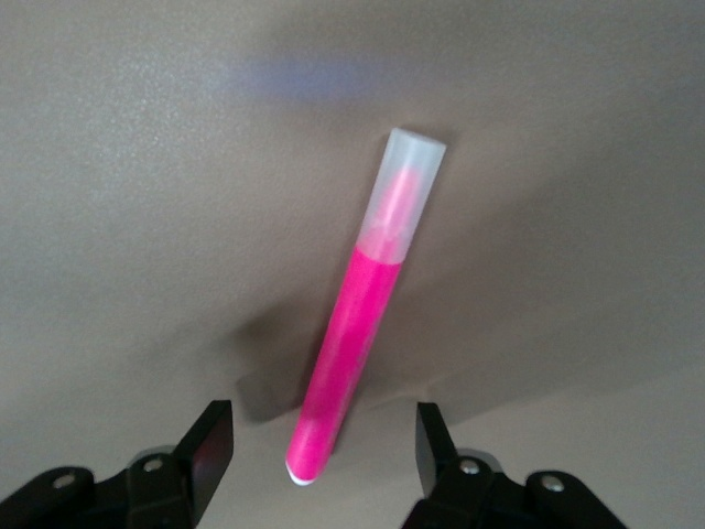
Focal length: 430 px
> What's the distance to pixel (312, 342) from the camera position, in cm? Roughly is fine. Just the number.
15
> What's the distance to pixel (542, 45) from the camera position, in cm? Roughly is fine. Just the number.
12
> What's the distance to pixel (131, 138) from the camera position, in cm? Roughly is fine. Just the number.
13
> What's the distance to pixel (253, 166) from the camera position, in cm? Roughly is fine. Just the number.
13
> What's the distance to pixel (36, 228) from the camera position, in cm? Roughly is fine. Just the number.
14
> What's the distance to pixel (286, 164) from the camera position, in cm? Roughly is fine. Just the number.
13
